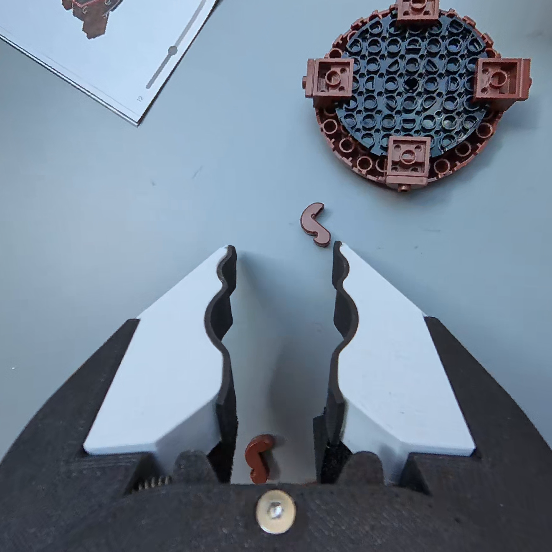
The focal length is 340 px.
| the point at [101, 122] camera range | 175 millimeters |
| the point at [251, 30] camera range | 167 millimeters |
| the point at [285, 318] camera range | 158 millimeters |
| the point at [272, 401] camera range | 156 millimeters |
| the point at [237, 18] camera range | 168 millimeters |
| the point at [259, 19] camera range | 167 millimeters |
